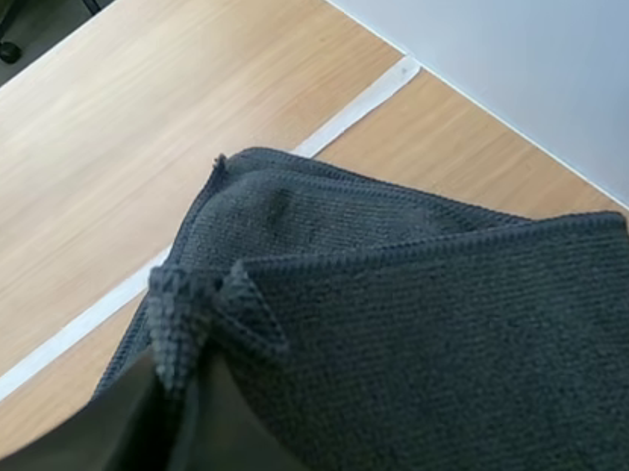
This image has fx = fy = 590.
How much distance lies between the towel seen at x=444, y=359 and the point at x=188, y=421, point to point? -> 10.6 cm
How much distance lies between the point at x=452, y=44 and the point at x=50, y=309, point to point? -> 22.7 cm
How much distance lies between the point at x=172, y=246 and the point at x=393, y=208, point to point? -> 11.1 cm
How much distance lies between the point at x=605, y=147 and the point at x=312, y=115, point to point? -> 13.4 cm
